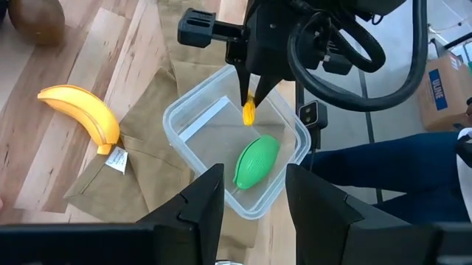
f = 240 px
Sideways distance, fingertips to the brown kiwi?
(1) left by 23.1 centimeters (2) right by 23.1 centimeters
Answer:
1
What about the banana at (68, 98), within 19 centimeters of the jaw tips?
(1) No (2) Yes
Answer:
1
how far ahead of the gripper tips is the brown kiwi along its axis
(1) 33.3 centimeters (2) 11.1 centimeters (3) 19.2 centimeters (4) 6.4 centimeters
Answer:
3
In the end effector frame, what up/down move lines me up with the brown kiwi?
(1) down by 9.0 centimeters (2) up by 9.0 centimeters
Answer:
2
